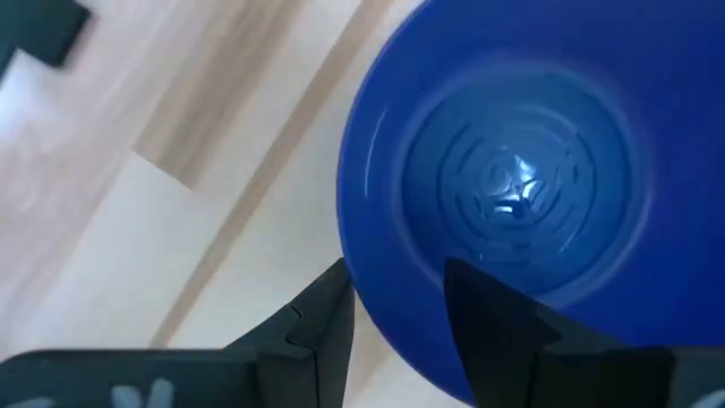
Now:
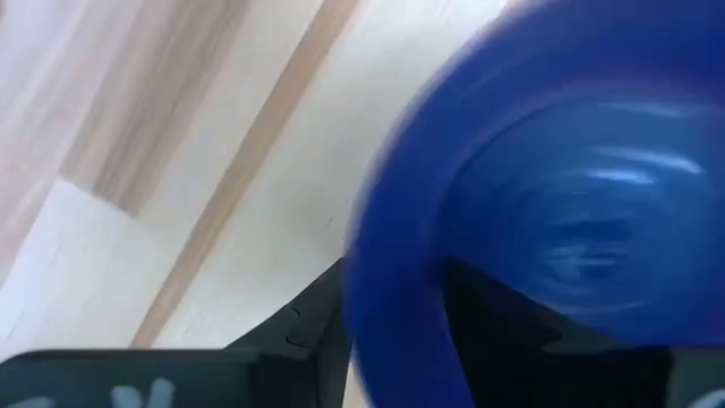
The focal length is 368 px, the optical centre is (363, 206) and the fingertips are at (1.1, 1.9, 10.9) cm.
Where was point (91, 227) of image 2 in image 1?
[154, 196]
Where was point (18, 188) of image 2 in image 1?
[98, 161]
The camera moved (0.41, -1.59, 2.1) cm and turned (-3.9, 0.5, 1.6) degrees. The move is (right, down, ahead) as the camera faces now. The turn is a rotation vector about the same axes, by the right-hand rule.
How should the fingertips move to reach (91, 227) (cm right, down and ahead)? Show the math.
Match in image 1: (154, 196)
Lens distortion: small
Without the rotation = (154, 196) rotated by (3.9, -0.5, -1.6) degrees = (148, 177)
Disparity in x = 148 − 91 = 57 px
Pixels from centre = 148 − 363 = -215 px
Depth = (focal length × move right − pixels from centre × move ahead) ÷ disparity = (368 × 0.41 − (-215) × 2.1) ÷ 57 = (150.88 − (-451.5)) ÷ 57 = 602.38 ÷ 57 = 10.6 cm
Right of the camera ≈ -8.0 cm
Down from the camera ≈ 0.6 cm
Offset = (right, down, depth) − fingertips = (-8.0, 0.6, 10.6) − (1.1, 1.9, 10.9) = (-9.1, -1.3, -0.3) cm
Would closing now pinch that exact spot? no
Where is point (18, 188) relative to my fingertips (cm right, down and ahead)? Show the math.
Match in image 1: (98, 161)
Lens distortion: small
Without the rotation = (98, 161) rotated by (3.9, -0.5, -1.6) degrees = (89, 143)
Disparity in x = 89 − 18 = 71 px
Pixels from centre = 89 − 363 = -274 px
Depth = (focal length × move right − pixels from centre × move ahead) ÷ disparity = (368 × 0.41 − (-274) × 2.1) ÷ 71 = (150.88 − (-575.4)) ÷ 71 = 726.28 ÷ 71 = 10.2 cm
Right of the camera = (x − centre x) × depth ÷ focal length = (18 − 363) × 10.2 ÷ 368 = -9.6 cm
Down from the camera = (y − centre y) × depth ÷ focal length = (188 − 206) × 10.2 ÷ 368 = -0.5 cm
Offset = (right, down, depth) − fingertips = (-9.6, -0.5, 10.2) − (1.1, 1.9, 10.9) = (-10.7, -2.4, -0.7) cm
Would closing now pinch that exact spot? no
